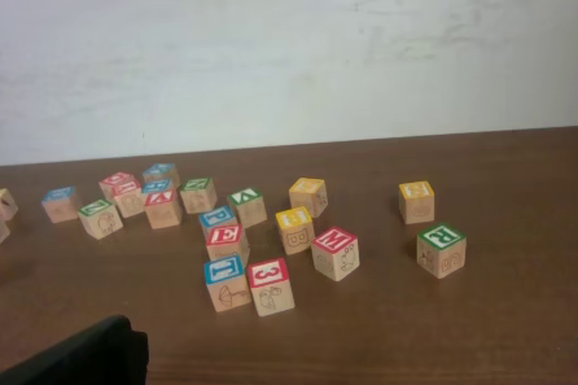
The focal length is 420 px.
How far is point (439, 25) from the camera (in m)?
0.542
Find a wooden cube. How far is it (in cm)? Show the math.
Pixel: (336, 256)
Endpoints: (315, 267), (356, 238)
Size in the image = √((356 - 315)² + (267 - 238)²) = 50 px
True size ≈ 4.6 cm
Distance = focal length · true size / size in the image = 420 · 4.6 / 50 = 38.6 cm
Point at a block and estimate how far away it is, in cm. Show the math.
Pixel: (442, 241)
Endpoints: (438, 278), (443, 223)
Size in the image = √((443 - 438)² + (278 - 223)²) = 55 px
True size ≈ 4.6 cm
Distance = focal length · true size / size in the image = 420 · 4.6 / 55 = 35.1 cm
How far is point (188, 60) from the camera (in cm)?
58.1
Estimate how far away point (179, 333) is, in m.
0.327
